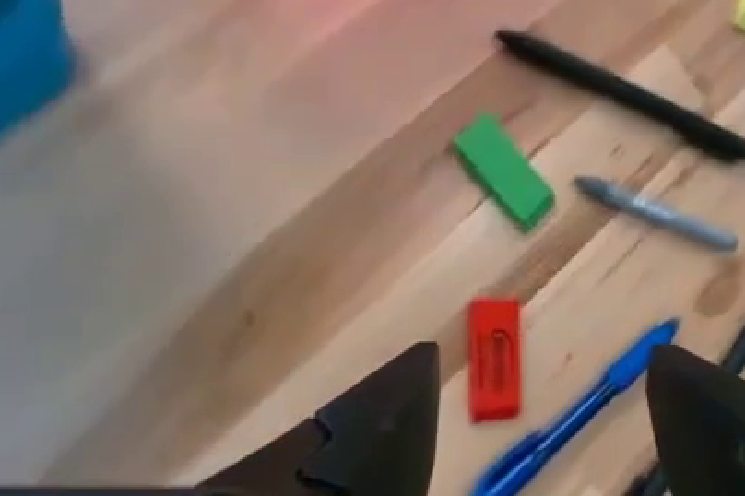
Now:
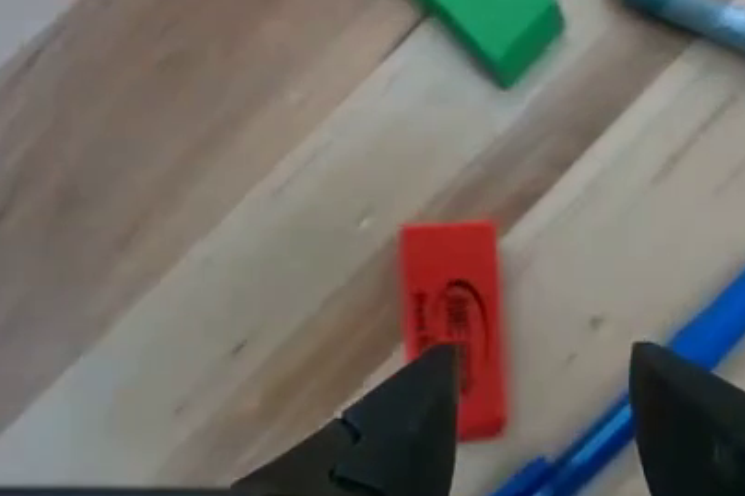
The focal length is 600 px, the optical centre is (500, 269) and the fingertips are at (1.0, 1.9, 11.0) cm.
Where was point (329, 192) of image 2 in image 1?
[436, 281]
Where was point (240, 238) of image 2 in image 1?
[393, 302]
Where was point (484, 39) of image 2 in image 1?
[516, 208]
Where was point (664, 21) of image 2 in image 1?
[604, 202]
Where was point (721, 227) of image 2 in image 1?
[635, 308]
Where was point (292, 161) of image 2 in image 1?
[420, 264]
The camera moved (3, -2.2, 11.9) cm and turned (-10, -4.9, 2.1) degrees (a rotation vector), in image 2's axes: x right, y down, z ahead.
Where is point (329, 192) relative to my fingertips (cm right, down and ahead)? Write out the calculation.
Same point in image 1: (436, 281)
Lens distortion: small
With the camera's turn undone = (436, 281) rotated by (10, 4.9, -2.1) degrees = (486, 177)
Parallax in x = 486 − 329 = 157 px
Pixels from centre = 486 − 500 = -14 px
Depth = (focal length × move right − pixels from centre × move ahead) ÷ parallax = (600 × 3 − (-14) × 11.9) ÷ 157 = (1800 − (-166.6)) ÷ 157 = 1966.6 ÷ 157 = 12.5 cm
Right of the camera = (x − centre x) × depth ÷ focal length = (329 − 500) × 12.5 ÷ 600 = -3.6 cm
Down from the camera = (y − centre y) × depth ÷ focal length = (192 − 269) × 12.5 ÷ 600 = -1.6 cm
From the fingertips = (right, down, depth) − fingertips = (-3.6, -1.6, 12.5) − (1.0, 1.9, 11.0) = (-4.6, -3.5, 1.5) cm
Would the fingertips close on that exact spot? no
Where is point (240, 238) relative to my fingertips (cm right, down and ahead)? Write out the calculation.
Same point in image 1: (393, 302)
Lens distortion: small
With the camera's turn undone = (393, 302) rotated by (10, 4.9, -2.1) degrees = (444, 200)
Parallax in x = 444 − 240 = 204 px
Pixels from centre = 444 − 500 = -56 px
Depth = (focal length × move right − pixels from centre × move ahead) ÷ parallax = (600 × 3 − (-56) × 11.9) ÷ 204 = (1800 − (-666.4)) ÷ 204 = 2466.4 ÷ 204 = 12.1 cm
Right of the camera = (x − centre x) × depth ÷ focal length = (240 − 500) × 12.1 ÷ 600 = -5.2 cm
Down from the camera = (y − centre y) × depth ÷ focal length = (238 − 269) × 12.1 ÷ 600 = -0.6 cm
From the fingertips = (right, down, depth) − fingertips = (-5.2, -0.6, 12.1) − (1.0, 1.9, 11.0) = (-6.2, -2.5, 1.1) cm
Would the fingertips close on that exact spot? no
